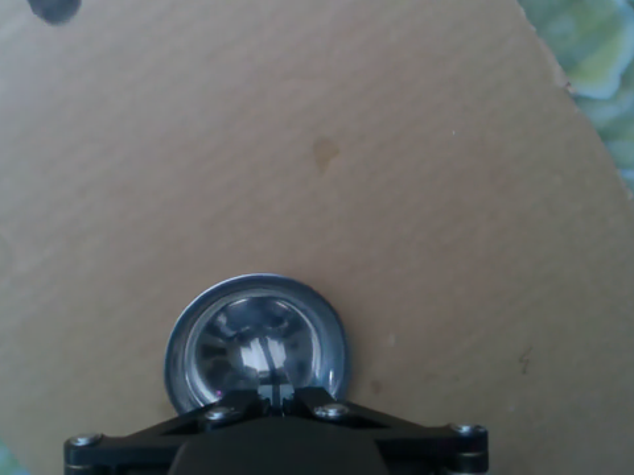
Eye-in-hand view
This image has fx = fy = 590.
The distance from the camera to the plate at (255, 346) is 23.8 cm.
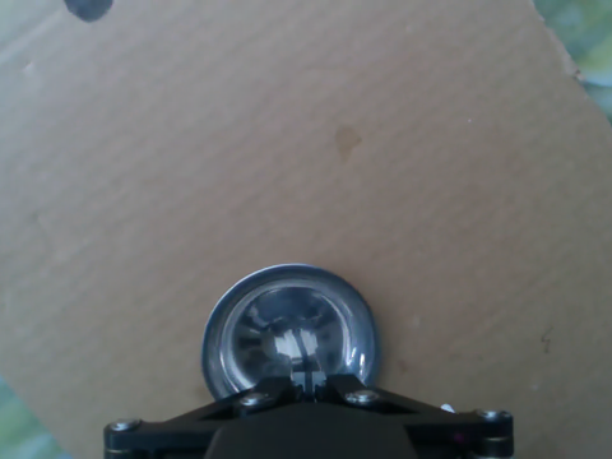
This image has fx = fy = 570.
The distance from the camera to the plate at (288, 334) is 24.3 cm.
